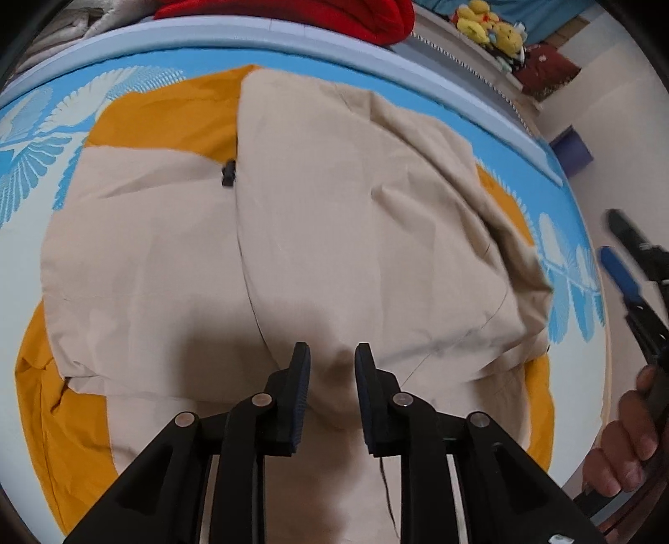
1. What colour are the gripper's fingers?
Black
2. Please compare the point at (172, 224) and the point at (448, 212) and say which is nearer to the camera.
the point at (172, 224)
3. Figure out whether the point at (340, 311) or the beige-and-orange jacket at pixel (335, 201) is nearer the camera.
the point at (340, 311)
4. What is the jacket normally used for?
It is worn over other clothes for warmth or protection from the weather.
5. Depth comparison between the point at (205, 223) and the point at (212, 409): which is farther?
the point at (205, 223)
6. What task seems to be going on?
Folding a garment
